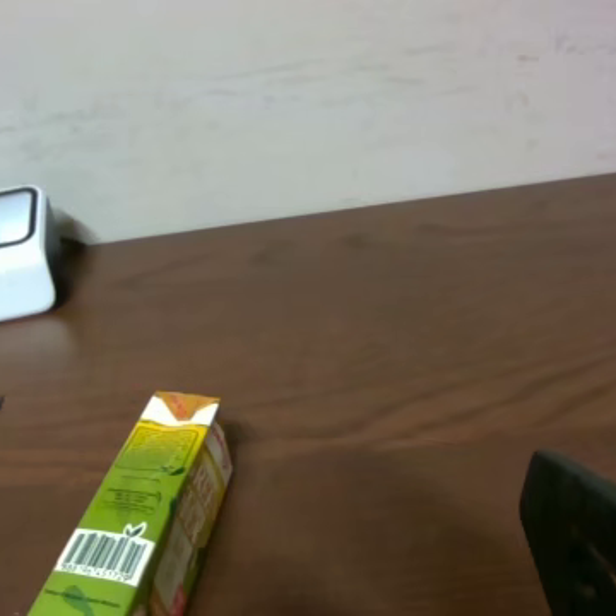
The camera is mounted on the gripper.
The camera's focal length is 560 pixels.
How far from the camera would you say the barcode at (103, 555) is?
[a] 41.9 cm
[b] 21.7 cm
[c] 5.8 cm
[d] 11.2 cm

[b]

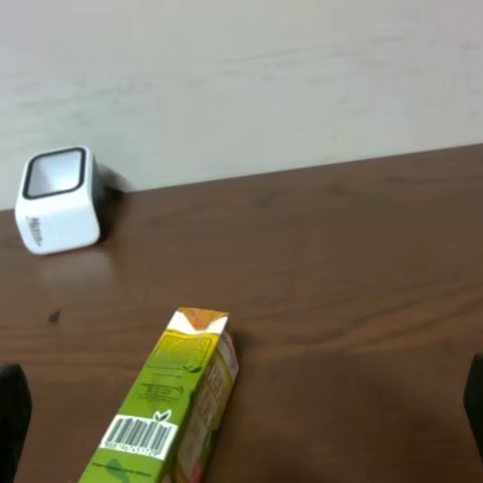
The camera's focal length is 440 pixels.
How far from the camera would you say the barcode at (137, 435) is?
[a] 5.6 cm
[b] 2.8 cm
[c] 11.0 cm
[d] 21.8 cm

[d]

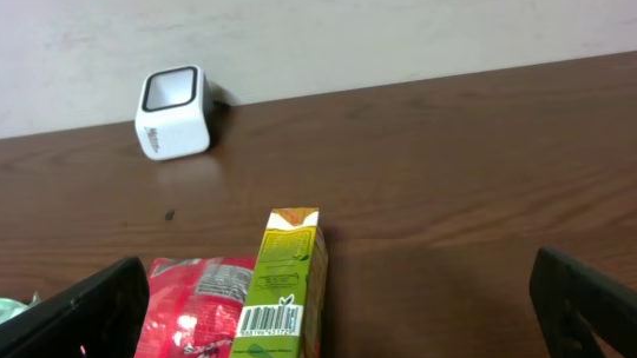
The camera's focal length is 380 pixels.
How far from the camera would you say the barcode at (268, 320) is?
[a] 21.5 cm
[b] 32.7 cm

[a]

